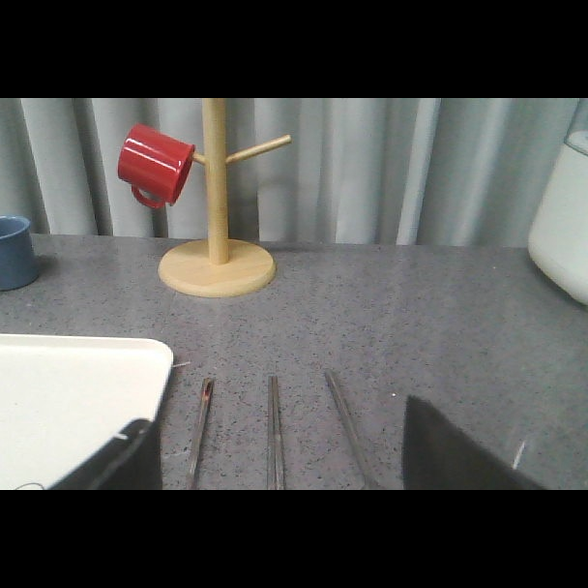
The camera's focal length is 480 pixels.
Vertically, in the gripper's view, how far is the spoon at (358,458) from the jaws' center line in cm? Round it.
down 15 centimeters
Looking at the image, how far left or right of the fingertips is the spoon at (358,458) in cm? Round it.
right 6 centimeters
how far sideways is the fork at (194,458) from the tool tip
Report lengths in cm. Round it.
left 6 centimeters
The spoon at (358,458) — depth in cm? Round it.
36 centimeters
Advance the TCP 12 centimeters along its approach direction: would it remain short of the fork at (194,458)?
yes
